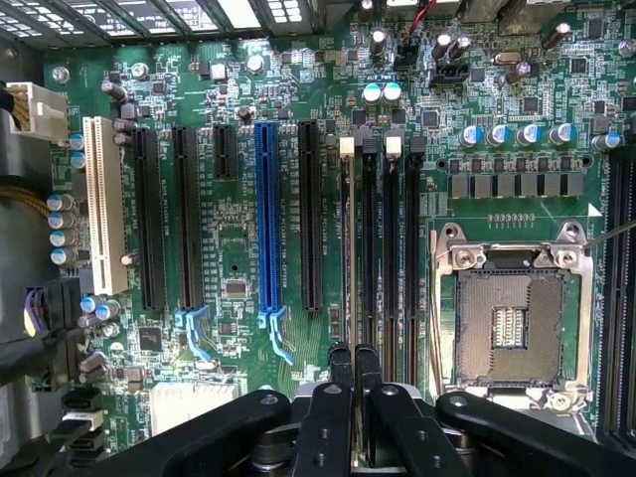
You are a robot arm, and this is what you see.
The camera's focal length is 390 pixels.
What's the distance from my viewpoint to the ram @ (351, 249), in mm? 190
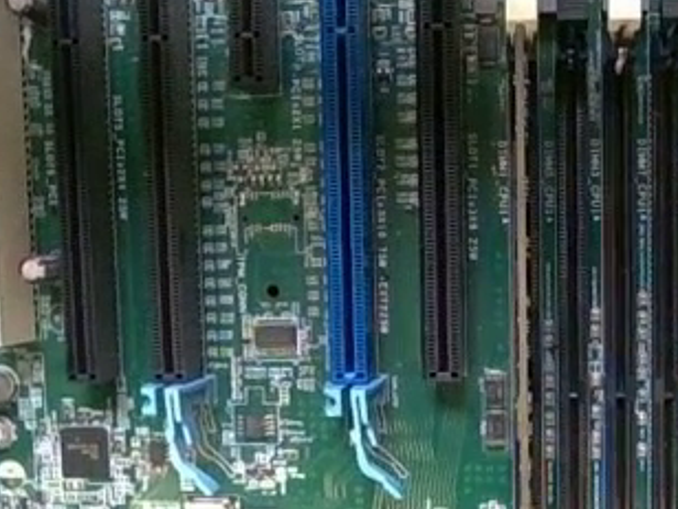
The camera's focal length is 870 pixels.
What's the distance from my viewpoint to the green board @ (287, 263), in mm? 202
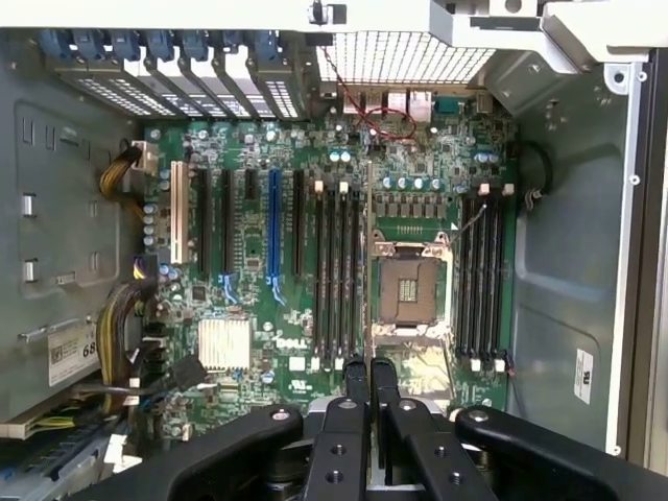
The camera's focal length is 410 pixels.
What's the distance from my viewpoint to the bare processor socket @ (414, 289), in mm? 357
